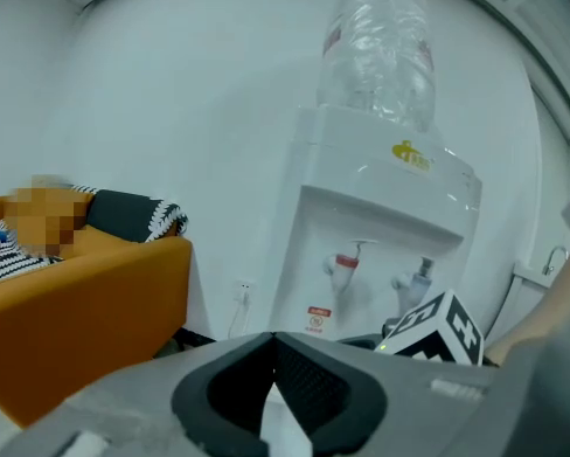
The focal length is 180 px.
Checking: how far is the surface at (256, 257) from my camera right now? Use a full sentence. Seen from the camera, the surface at (256, 257) lies at a depth of 556 millimetres.
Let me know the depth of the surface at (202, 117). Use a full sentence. The camera sees the surface at (202, 117) at a depth of 536 millimetres.
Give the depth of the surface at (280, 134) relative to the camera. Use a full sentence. Along the camera's viewing axis, the surface at (280, 134) is 529 millimetres out.
